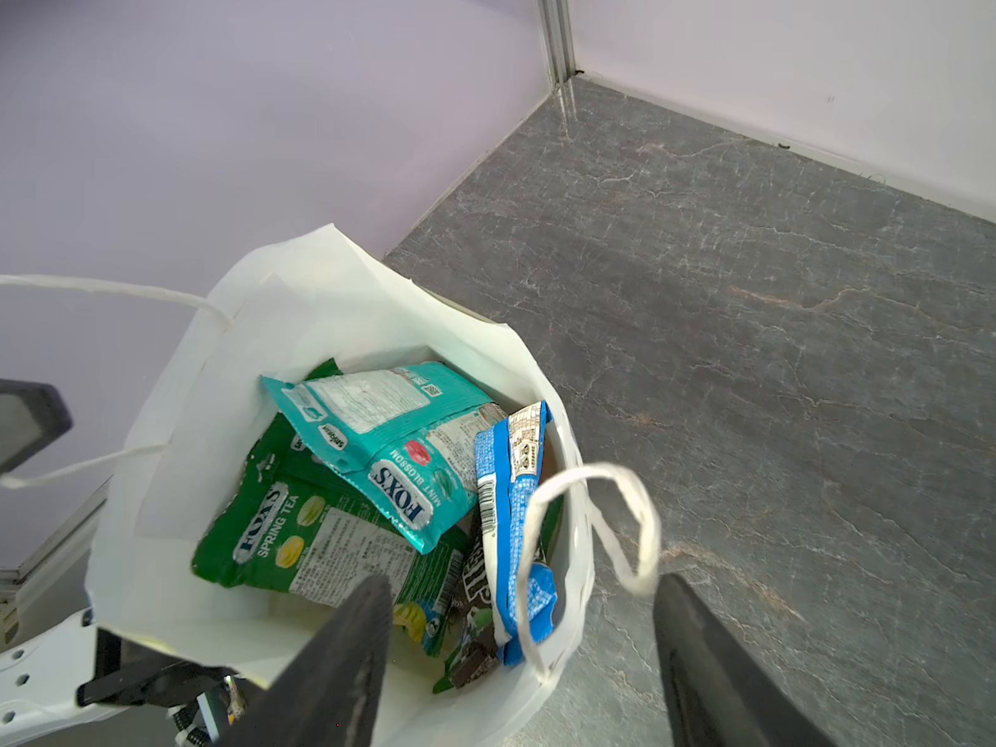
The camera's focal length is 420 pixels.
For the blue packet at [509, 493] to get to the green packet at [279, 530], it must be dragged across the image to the left.
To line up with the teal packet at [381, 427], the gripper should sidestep left.
